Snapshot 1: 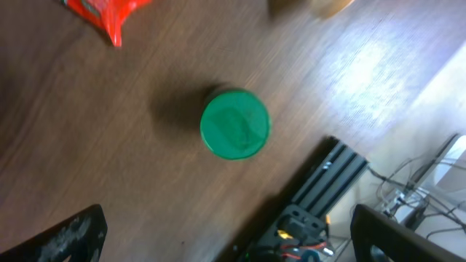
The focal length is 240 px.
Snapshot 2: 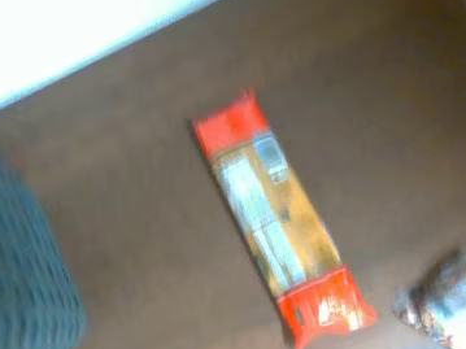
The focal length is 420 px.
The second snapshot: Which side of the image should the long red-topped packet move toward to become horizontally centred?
Left.
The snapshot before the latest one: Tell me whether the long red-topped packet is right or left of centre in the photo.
Left.
